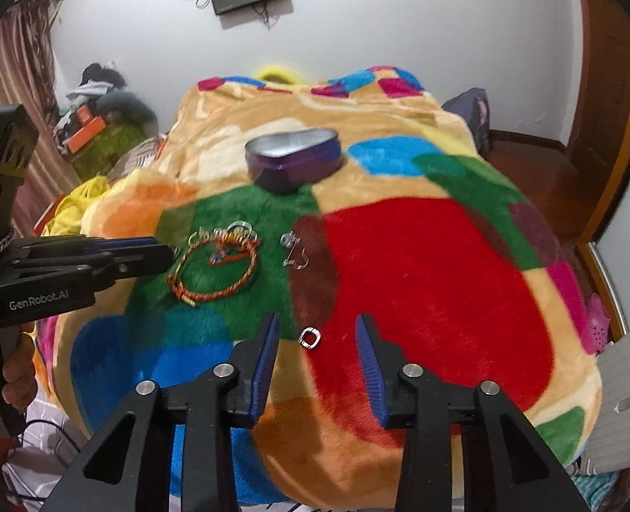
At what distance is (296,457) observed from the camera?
96mm

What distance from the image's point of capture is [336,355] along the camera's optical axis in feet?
0.411

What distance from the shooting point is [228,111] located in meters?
0.411

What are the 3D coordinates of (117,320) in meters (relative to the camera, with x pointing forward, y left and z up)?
(0.140, 0.136, -0.044)

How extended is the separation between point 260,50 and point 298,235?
4.868 feet

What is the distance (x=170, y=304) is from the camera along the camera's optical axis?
0.150 m

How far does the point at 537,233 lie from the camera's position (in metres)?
0.164

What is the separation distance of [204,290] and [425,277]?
0.445ft

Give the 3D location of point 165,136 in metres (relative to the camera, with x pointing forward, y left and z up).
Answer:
(0.926, 0.650, 0.521)

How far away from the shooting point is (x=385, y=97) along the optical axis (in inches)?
23.56

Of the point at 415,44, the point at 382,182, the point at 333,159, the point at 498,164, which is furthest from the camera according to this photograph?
the point at 498,164

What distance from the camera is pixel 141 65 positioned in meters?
1.092

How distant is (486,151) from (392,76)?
886 millimetres

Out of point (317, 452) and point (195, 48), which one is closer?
point (317, 452)

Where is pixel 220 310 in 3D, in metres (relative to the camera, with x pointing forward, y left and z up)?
(0.144, 0.055, -0.032)

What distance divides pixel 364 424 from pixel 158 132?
2063mm

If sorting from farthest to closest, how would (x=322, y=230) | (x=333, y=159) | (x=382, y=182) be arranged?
1. (x=333, y=159)
2. (x=382, y=182)
3. (x=322, y=230)

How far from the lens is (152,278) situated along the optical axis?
0.555 feet

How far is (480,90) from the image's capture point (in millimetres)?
965

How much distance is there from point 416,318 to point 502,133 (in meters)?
1.883

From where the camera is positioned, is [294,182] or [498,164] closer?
[294,182]

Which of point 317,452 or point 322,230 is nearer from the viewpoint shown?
point 317,452

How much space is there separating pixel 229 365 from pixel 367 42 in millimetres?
1541
